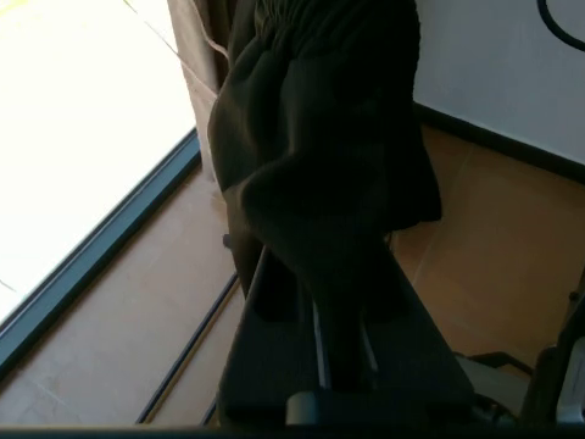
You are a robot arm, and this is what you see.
From this vantage point, how far off is the spot at pixel (x=65, y=37)? Report lengths in centimeters. A rough figure will do. Leave out the unit.
99

So how far away from us is the spot at pixel (x=40, y=87) in this picture? Report lengths in centimeters. A rough figure will do. Leave out the unit.
99

Is the spot at pixel (x=533, y=284) out past 100 cm from the camera? Reply YES or NO.
YES

